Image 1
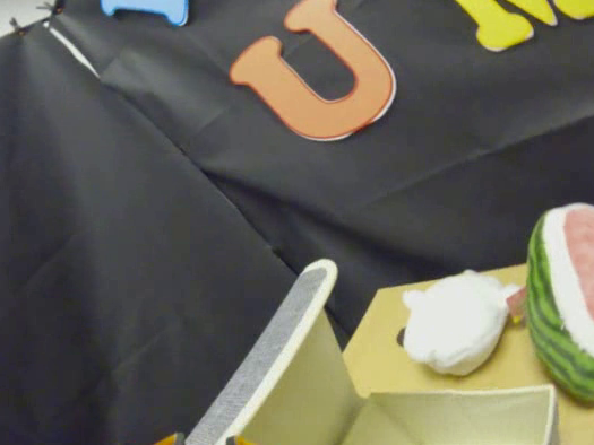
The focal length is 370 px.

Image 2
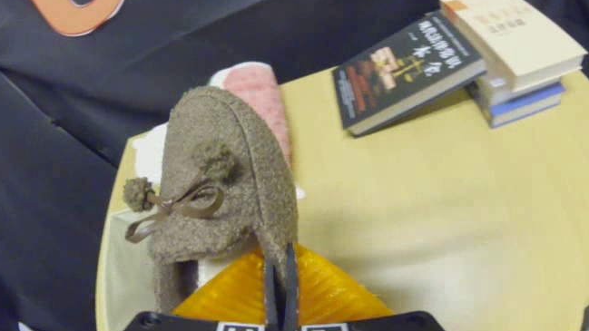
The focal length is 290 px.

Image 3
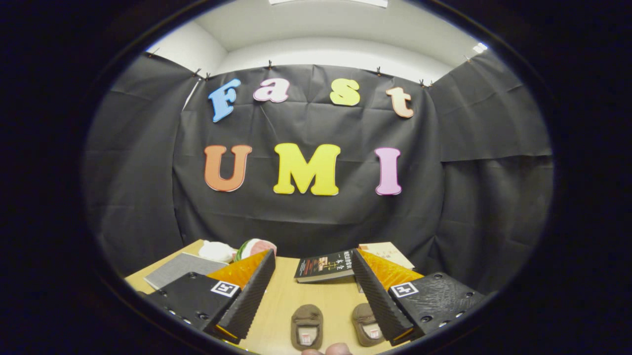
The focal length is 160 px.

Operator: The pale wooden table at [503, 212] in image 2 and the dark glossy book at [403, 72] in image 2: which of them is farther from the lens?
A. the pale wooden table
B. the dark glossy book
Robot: B
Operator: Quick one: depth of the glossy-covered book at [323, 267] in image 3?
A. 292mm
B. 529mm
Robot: B
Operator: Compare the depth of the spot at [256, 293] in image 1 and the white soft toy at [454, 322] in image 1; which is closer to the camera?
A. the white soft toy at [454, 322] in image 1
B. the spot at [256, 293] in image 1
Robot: A
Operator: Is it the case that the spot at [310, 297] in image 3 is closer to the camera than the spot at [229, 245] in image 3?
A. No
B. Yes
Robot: B
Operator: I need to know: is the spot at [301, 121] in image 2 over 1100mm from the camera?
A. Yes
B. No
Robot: B
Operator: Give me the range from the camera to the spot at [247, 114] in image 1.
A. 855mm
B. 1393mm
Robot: A
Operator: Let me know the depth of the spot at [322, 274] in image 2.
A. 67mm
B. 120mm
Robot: B
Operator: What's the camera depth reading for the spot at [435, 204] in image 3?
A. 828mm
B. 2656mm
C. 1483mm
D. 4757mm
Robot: A
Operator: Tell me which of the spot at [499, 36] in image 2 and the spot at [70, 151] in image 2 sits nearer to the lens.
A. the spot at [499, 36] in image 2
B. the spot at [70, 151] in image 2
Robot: A
